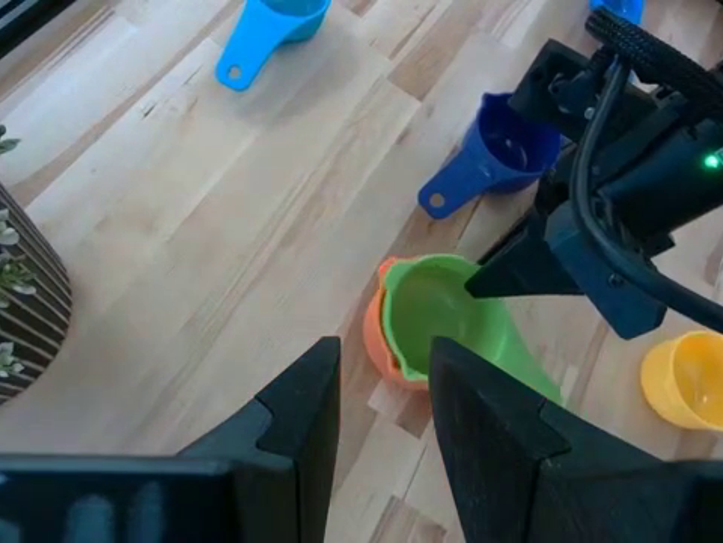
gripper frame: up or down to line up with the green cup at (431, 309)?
Down
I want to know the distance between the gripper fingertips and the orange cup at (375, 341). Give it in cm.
Around 20.9 centimetres
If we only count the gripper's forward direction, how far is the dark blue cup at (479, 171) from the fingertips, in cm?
Around 27.4 centimetres
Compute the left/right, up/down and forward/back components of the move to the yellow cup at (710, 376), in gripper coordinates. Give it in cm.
Right 27.6 centimetres / down 14.9 centimetres / forward 23.6 centimetres
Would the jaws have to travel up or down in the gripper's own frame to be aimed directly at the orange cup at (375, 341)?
Down
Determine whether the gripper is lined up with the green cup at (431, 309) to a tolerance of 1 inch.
No
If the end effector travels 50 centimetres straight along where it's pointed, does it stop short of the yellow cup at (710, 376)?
No
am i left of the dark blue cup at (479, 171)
Yes
